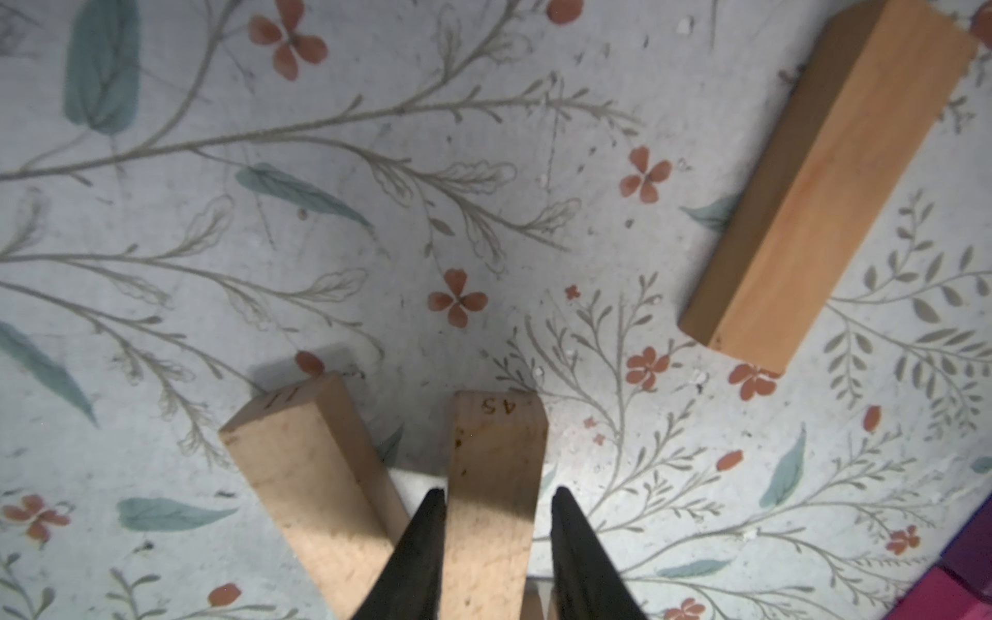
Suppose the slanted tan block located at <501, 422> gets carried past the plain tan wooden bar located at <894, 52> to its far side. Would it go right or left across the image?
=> right
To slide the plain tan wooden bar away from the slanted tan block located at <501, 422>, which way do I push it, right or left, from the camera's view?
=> right
